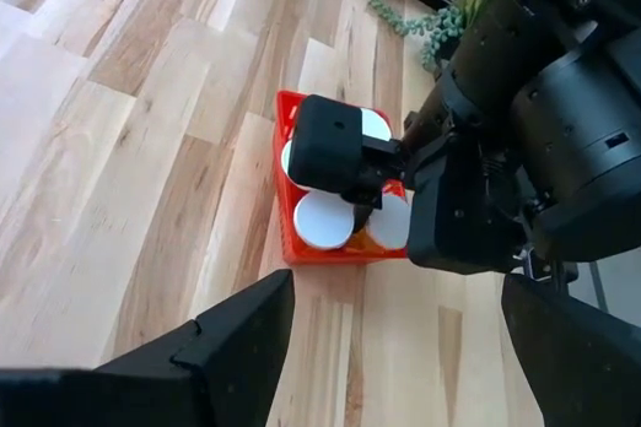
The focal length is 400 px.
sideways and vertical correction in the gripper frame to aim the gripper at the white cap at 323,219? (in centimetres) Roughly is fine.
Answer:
4cm to the left / 4cm down.
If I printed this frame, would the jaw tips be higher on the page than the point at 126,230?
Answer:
No.
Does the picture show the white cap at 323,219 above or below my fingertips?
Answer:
Above.
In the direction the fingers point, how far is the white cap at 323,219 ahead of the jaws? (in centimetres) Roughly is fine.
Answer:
18cm.
